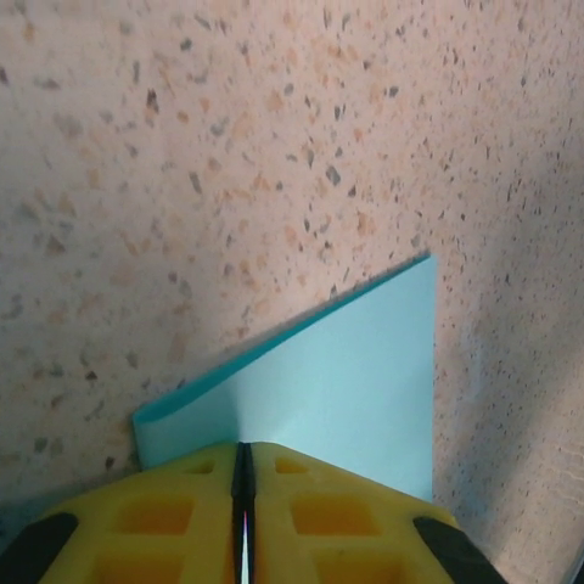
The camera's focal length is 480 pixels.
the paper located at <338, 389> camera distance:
115 millimetres
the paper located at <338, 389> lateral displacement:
right by 23 millimetres
